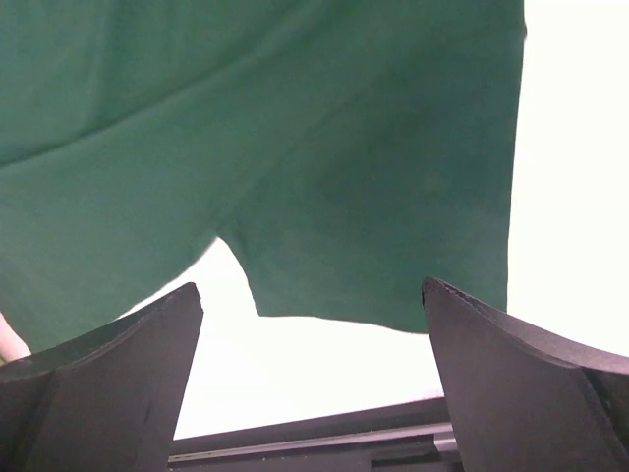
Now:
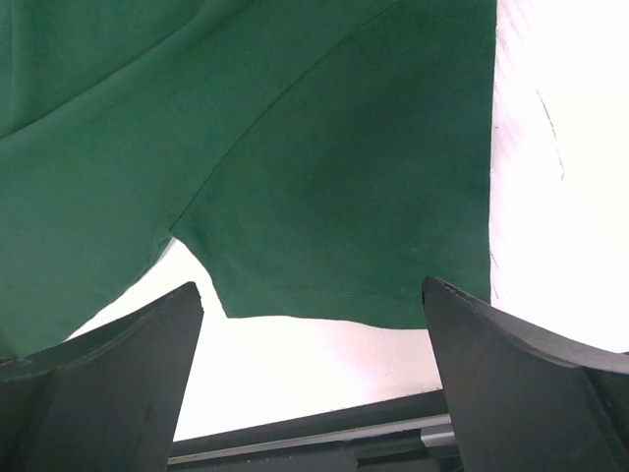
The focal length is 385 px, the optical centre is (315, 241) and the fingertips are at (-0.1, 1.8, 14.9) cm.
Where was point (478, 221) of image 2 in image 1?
[498, 236]
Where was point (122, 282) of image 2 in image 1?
[161, 278]
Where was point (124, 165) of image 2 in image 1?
[176, 172]
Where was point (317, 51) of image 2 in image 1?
[363, 80]
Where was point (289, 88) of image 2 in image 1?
[334, 110]
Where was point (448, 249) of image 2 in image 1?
[470, 261]
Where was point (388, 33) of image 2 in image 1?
[427, 69]
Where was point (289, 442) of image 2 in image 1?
[305, 442]
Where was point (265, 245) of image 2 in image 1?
[301, 249]
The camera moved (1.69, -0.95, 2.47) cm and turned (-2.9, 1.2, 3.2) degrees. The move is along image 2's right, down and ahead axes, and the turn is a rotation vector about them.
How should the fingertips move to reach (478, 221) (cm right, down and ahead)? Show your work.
Same point in image 1: (498, 236)
Lens distortion: small
With the camera's turn undone = (498, 236) rotated by (2.9, -1.2, -3.2) degrees = (488, 207)
Disparity in y = 207 - 221 = -14 px
Pixels from centre = 207 - 241 = -34 px
Depth = (focal length * move down - pixels from centre * move ahead) / disparity = (385 * (-0.95) - (-34) * 2.47) / (-14) = (-365.75 - (-83.98)) / (-14) = -281.77 / (-14) = 20.1 cm
Right of the camera = (x - centre x) * depth / focal length = (478 - 315) * 20.1 / 385 = 8.5 cm
Down from the camera = (y - centre y) * depth / focal length = (221 - 241) * 20.1 / 385 = -1.0 cm
From the fingertips = (right, down, depth) - fingertips = (8.5, -1.0, 20.1) - (-0.1, 1.8, 14.9) = (8.6, -2.8, 5.2) cm
Between the fingers? no
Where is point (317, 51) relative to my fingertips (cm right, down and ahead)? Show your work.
Same point in image 1: (363, 80)
Lens distortion: small
With the camera's turn undone = (363, 80) rotated by (2.9, -1.2, -3.2) degrees = (346, 55)
Disparity in x = 346 - 317 = 29 px
Pixels from centre = 346 - 315 = 31 px
Depth = (focal length * move right - pixels from centre * move ahead) / disparity = (385 * 1.69 - 31 * 2.47) / 29 = (650.65 - 76.57) / 29 = 574.08 / 29 = 19.8 cm
Right of the camera = (x - centre x) * depth / focal length = (317 - 315) * 19.8 / 385 = 0.1 cm
Down from the camera = (y - centre y) * depth / focal length = (51 - 241) * 19.8 / 385 = -9.8 cm
From the fingertips = (right, down, depth) - fingertips = (0.1, -9.8, 19.8) - (-0.1, 1.8, 14.9) = (0.2, -11.6, 4.9) cm
Between the fingers? no
